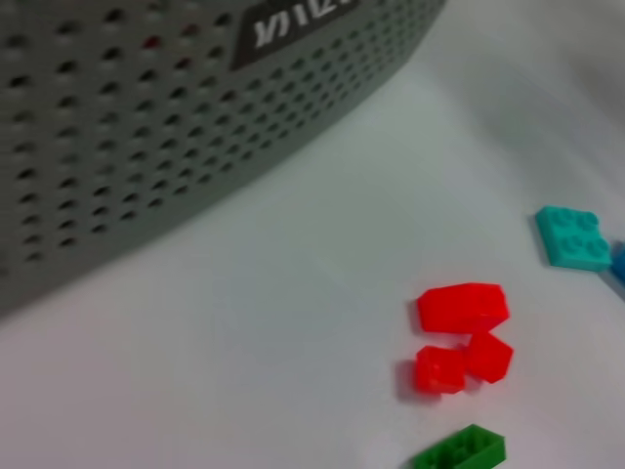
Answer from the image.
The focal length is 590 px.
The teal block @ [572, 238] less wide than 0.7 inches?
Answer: no
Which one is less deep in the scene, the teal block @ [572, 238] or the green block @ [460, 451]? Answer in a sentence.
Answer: The green block is nearer the lens.
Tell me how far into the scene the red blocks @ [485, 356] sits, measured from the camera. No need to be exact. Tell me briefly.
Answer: Looks like 10 inches.
